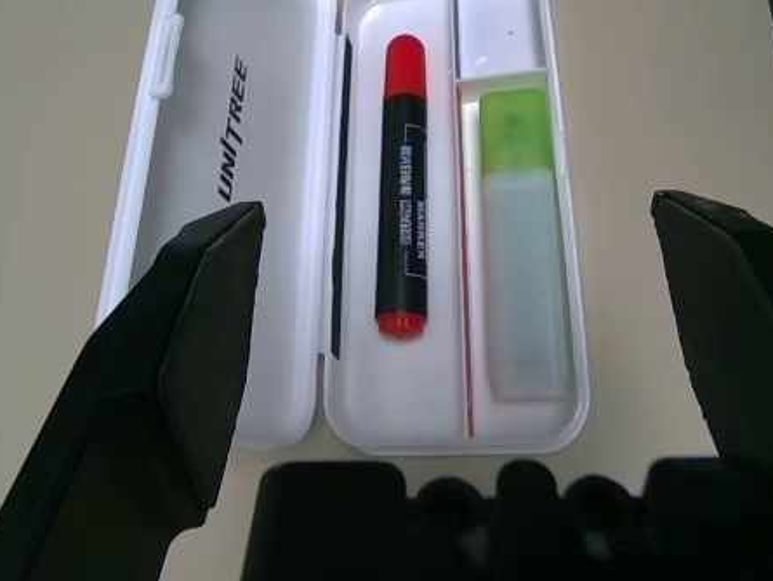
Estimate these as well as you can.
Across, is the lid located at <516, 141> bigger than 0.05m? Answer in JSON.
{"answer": false}
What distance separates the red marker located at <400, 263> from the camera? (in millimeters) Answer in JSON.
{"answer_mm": 244}
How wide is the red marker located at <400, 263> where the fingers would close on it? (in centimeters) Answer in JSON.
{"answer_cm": 1.6}
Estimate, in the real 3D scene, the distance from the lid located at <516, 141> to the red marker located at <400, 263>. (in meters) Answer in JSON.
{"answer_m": 0.062}
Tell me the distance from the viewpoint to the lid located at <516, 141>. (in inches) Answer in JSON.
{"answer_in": 10.0}
